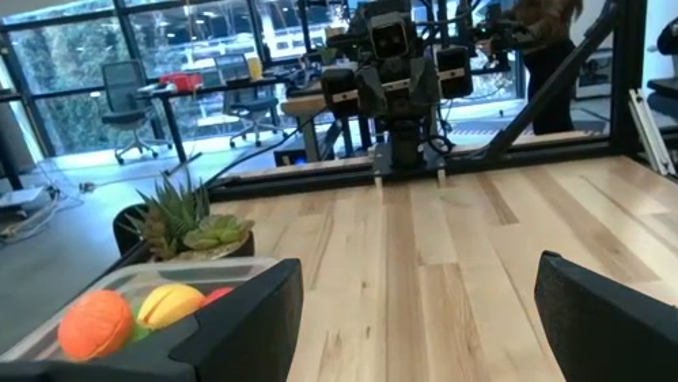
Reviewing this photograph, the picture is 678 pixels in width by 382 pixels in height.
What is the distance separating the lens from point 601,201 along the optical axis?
0.549 m

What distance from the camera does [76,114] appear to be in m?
5.005

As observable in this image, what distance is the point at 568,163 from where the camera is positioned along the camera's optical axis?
70.4 centimetres

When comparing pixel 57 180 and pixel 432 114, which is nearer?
pixel 432 114

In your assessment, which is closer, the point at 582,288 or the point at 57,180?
the point at 582,288

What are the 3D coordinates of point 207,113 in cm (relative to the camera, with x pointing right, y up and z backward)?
(-141.6, 83.9, -492.0)

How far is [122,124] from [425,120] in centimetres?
499.3

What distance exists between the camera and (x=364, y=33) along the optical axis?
592 millimetres

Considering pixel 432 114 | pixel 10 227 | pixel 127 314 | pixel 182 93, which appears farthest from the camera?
pixel 182 93

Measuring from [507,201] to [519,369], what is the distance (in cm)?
32.8

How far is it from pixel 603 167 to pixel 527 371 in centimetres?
47.9

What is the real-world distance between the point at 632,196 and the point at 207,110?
4801 millimetres

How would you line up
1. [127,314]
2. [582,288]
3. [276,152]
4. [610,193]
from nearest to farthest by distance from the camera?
1. [582,288]
2. [127,314]
3. [610,193]
4. [276,152]

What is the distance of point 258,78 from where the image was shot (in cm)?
460.5

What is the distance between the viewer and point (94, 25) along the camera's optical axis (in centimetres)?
474.4

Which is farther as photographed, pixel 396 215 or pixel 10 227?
pixel 10 227

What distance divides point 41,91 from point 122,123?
0.872m

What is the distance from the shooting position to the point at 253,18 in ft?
14.922

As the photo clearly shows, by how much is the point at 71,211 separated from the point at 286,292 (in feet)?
15.297

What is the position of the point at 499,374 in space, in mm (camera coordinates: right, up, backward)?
(118, -134, -310)

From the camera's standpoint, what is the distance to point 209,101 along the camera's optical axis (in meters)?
4.876

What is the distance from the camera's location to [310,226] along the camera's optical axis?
63.2 centimetres

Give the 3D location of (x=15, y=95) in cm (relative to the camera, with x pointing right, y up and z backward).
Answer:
(-296.2, 87.4, -429.0)
